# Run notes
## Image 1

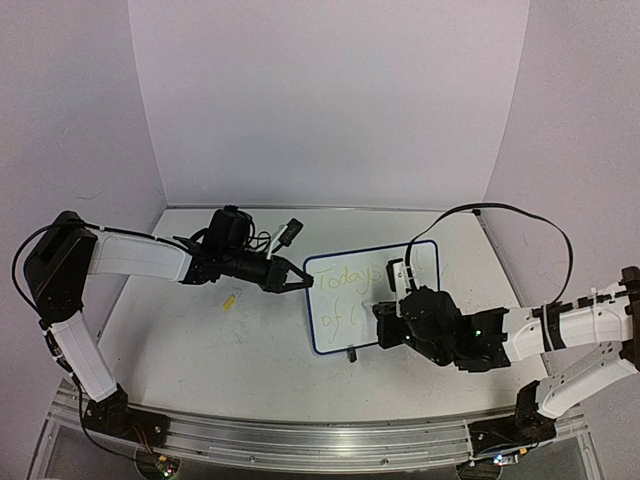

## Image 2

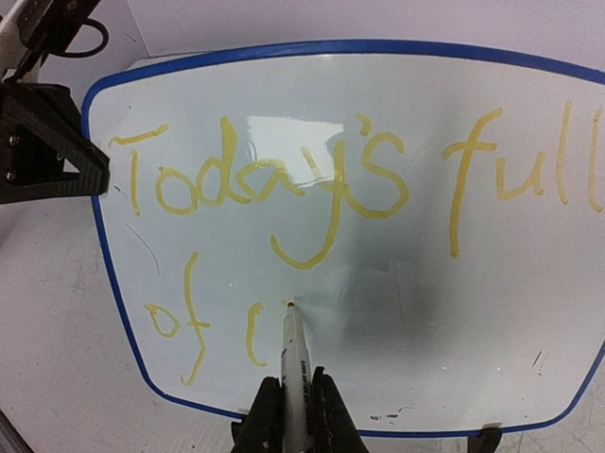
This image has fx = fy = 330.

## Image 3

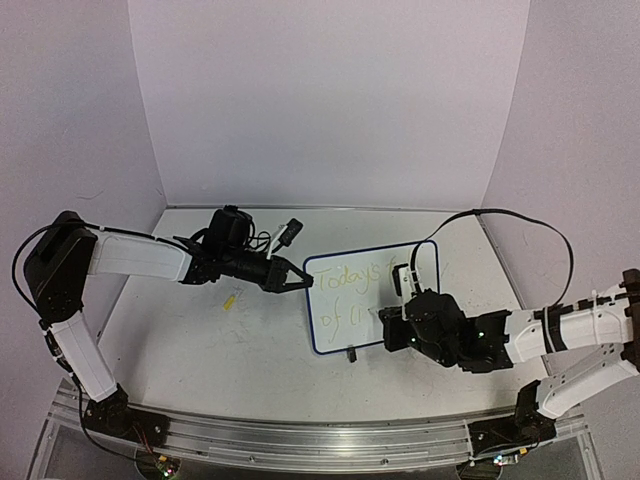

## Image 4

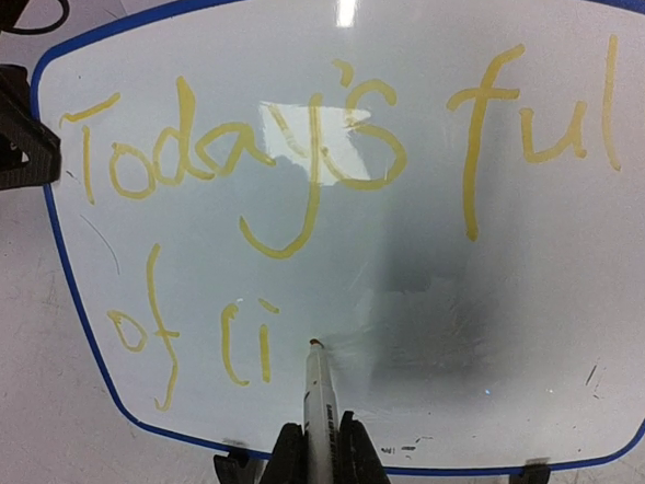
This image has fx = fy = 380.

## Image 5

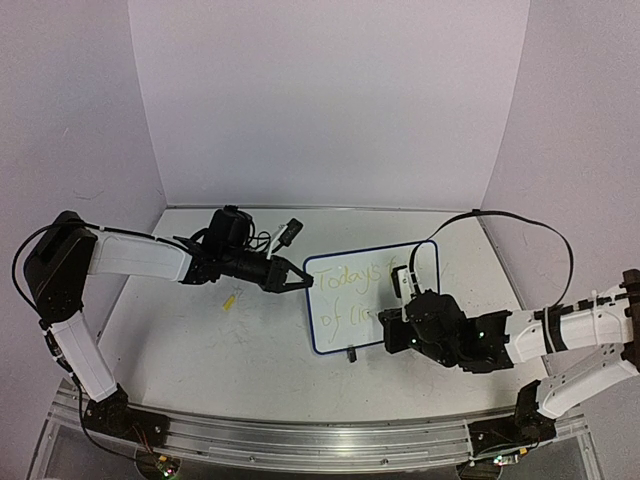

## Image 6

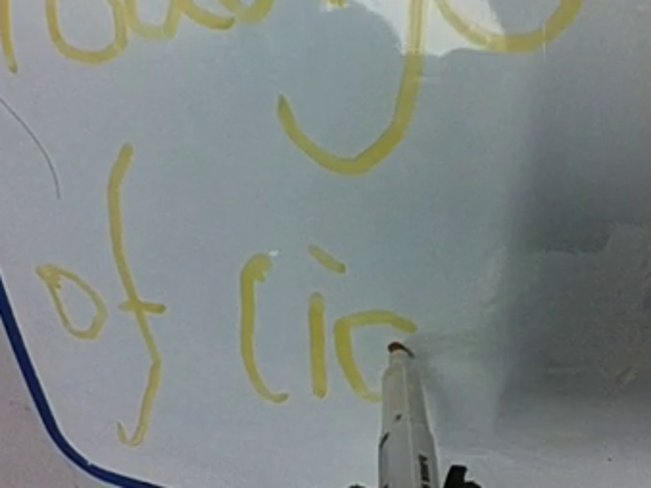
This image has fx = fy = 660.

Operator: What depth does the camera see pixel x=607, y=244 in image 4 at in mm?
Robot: 106mm
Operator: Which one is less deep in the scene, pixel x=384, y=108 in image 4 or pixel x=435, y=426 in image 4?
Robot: Pixel x=384, y=108 in image 4
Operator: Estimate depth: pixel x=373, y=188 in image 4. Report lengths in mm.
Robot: 117mm
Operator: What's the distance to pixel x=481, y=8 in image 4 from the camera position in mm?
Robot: 90mm
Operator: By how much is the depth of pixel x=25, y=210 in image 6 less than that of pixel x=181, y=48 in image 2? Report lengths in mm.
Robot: 526mm
